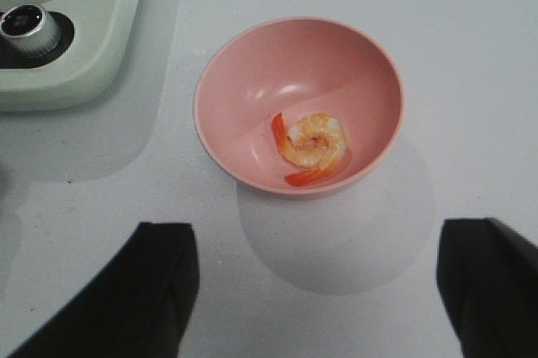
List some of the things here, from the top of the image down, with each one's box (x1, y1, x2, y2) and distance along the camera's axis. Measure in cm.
- pink bowl: [194, 17, 404, 197]; 35.9 cm
- orange shrimp: [272, 113, 347, 186]; 33.8 cm

